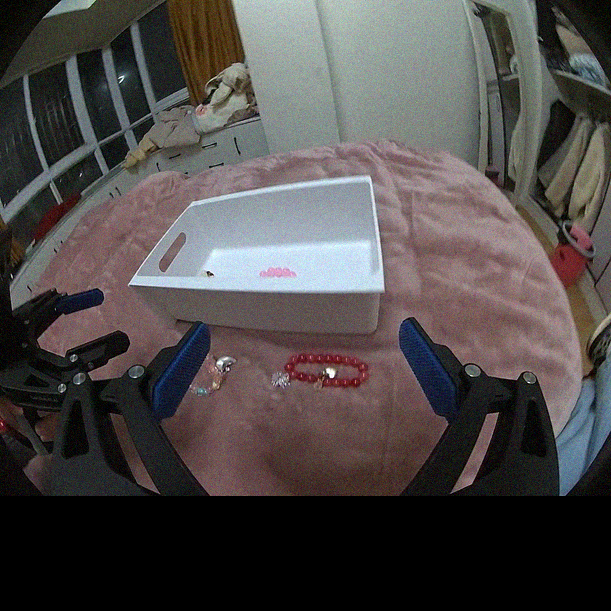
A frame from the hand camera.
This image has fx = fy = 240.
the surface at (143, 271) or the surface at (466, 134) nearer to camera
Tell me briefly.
The surface at (143, 271).
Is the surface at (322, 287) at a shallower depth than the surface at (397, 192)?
yes
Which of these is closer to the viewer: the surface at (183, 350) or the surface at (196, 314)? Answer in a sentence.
That's the surface at (183, 350).
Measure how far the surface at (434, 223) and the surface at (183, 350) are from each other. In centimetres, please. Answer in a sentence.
I get 35.1 centimetres.
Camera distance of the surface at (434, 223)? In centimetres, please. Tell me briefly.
About 31.6 centimetres.
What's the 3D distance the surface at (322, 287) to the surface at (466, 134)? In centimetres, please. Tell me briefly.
Best guess: 139.3 centimetres.
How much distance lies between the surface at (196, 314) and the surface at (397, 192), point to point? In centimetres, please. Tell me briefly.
Best guess: 38.5 centimetres.
